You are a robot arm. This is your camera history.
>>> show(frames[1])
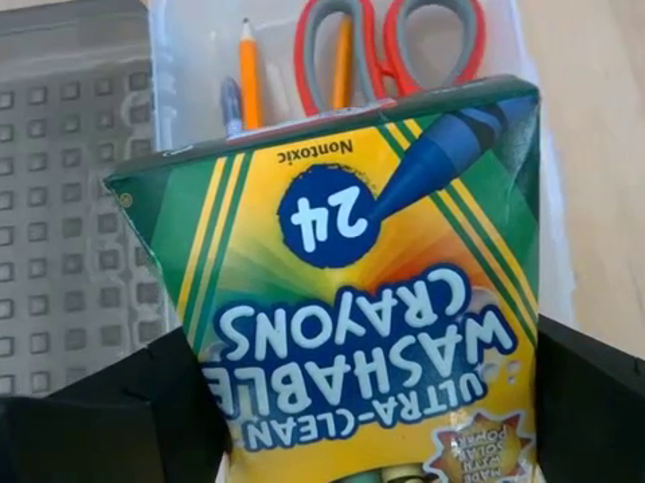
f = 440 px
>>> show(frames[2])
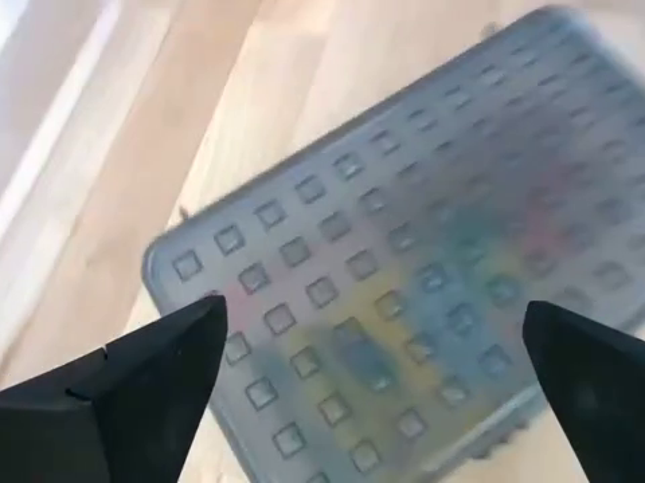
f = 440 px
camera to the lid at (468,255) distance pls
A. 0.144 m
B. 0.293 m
A
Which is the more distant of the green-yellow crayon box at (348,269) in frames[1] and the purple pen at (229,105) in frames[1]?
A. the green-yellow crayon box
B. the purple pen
B
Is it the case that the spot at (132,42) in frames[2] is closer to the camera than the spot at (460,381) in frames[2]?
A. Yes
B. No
B
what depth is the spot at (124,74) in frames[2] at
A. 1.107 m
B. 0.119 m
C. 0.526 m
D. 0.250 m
D
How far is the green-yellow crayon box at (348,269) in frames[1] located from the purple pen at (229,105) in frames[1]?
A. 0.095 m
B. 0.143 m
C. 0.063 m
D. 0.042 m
B
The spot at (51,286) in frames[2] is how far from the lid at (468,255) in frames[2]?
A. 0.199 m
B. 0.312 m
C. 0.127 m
A
